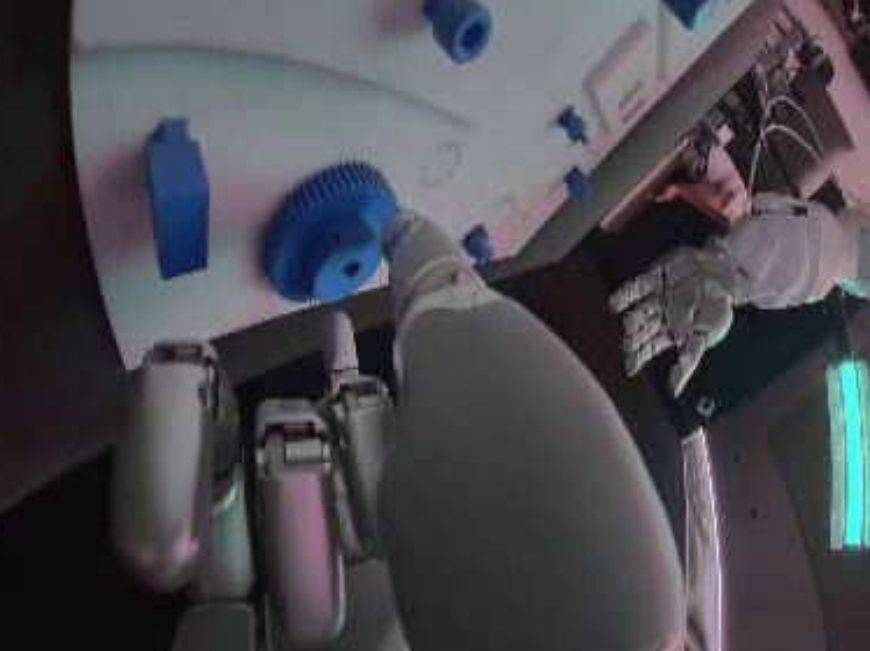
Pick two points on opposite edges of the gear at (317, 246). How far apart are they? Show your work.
True size ≈ 5.8 cm
Endpoints: (275, 289), (385, 179)
Apparent size = √((385 − 275)² + (289 − 179)²) = 156 px
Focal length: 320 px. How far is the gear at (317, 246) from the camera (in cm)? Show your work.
Distance = focal length × true size / apparent size = 320 × 5.8 / 156 = 11.9 cm
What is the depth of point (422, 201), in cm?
16.5
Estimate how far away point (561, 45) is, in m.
0.11
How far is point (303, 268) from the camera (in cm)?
12.2
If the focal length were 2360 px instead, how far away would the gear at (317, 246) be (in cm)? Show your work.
Distance = focal length × true size / apparent size = 2360 × 5.8 / 156 = 87.7 cm
